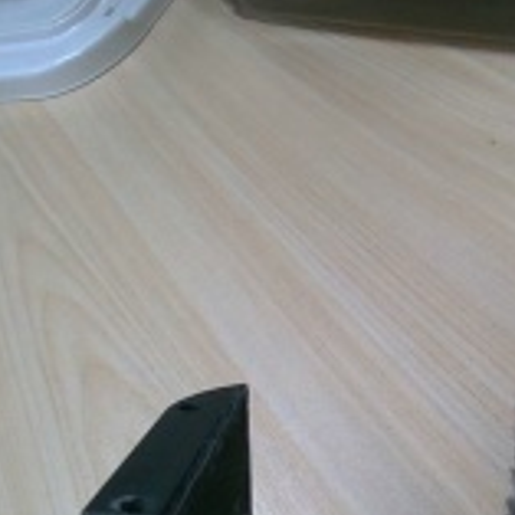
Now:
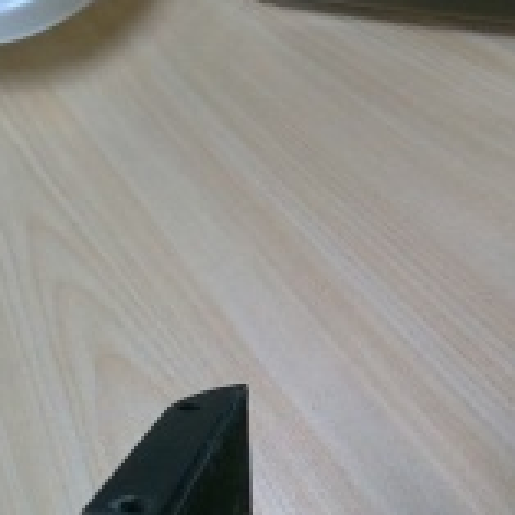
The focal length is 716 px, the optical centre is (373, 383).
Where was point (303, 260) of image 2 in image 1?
[283, 270]
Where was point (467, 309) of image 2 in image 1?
[440, 316]
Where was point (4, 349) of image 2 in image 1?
out of view
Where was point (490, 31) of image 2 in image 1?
[466, 46]
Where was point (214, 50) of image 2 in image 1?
[200, 67]
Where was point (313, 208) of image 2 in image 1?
[293, 219]
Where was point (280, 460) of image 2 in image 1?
[258, 465]
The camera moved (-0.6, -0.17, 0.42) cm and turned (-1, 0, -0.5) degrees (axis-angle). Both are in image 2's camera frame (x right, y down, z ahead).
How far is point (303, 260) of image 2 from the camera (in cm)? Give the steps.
In image 1: (283, 270)
Lens distortion: small
Without the rotation = (283, 270) rotated by (1, 0, 0.5) degrees = (284, 256)
Disparity in x = 284 - 303 = -19 px
Pixels from centre = 284 - 373 = -89 px
Depth = (focal length * move right - pixels from centre * move ahead) / disparity = (716 * (-0.6) - (-89) * 0.42) / (-19) = (-429.6 - (-37.38)) / (-19) = -392.22 / (-19) = 20.6 cm
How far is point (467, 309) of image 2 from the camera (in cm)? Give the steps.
In image 1: (440, 316)
Lens distortion: small
Without the rotation = (440, 316) rotated by (1, 0, 0.5) degrees = (441, 304)
Disparity in x = 441 - 467 = -26 px
Pixels from centre = 441 - 373 = 68 px
Depth = (focal length * move right - pixels from centre * move ahead) / disparity = (716 * (-0.6) - 68 * 0.42) / (-26) = (-429.6 - 28.56) / (-26) = -458.16 / (-26) = 17.6 cm
